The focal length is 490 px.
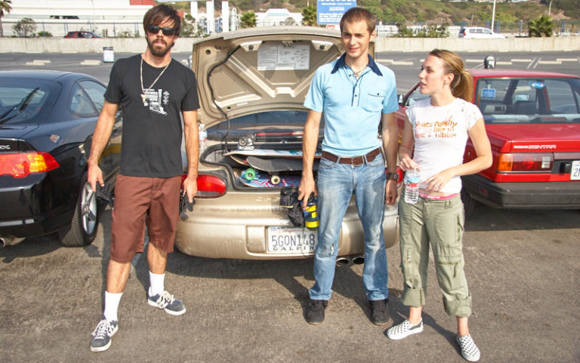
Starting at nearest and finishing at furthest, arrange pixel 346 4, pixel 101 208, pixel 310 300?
pixel 310 300, pixel 101 208, pixel 346 4

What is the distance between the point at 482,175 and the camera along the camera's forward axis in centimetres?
448

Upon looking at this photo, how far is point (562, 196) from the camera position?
4.23 meters

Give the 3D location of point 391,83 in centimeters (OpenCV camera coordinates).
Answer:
(62, -60, 300)

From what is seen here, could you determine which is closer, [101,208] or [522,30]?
[101,208]

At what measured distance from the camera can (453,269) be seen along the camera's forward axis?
282cm

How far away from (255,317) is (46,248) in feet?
7.45

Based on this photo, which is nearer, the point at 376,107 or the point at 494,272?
the point at 376,107

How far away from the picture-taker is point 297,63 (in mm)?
4004

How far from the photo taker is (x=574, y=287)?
370 cm

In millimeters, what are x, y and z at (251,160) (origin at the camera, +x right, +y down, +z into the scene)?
(-282, -156, 3645)

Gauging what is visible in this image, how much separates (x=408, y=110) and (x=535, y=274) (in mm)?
1955

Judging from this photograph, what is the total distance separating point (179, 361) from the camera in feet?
9.11

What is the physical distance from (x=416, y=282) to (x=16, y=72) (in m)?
4.39

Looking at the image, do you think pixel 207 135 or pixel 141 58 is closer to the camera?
pixel 141 58

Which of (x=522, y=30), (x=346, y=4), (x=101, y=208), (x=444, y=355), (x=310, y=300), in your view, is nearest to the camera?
(x=444, y=355)

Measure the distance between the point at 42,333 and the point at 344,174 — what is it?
2113mm

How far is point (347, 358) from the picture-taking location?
2.82 meters

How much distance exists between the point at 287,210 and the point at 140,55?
132 cm

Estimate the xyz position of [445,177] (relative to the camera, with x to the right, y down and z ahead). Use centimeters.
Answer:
(85, -2, 271)

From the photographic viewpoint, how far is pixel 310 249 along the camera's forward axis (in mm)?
3375

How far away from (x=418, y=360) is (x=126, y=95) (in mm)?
2263

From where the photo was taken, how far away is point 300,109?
4.21m
